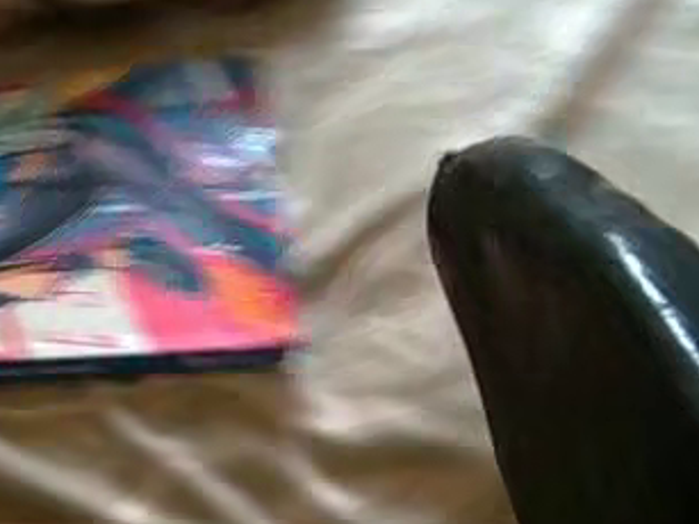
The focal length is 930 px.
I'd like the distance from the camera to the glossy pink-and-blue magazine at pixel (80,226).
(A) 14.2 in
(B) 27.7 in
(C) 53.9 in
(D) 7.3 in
A
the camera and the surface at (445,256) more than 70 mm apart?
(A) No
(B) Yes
B
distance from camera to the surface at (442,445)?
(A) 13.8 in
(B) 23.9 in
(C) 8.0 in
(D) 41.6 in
A
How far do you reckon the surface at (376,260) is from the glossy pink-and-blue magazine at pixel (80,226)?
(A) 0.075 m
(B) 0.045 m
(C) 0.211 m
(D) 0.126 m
D
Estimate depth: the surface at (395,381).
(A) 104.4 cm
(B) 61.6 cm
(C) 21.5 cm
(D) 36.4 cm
D
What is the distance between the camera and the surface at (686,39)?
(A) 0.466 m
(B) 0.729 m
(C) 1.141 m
A
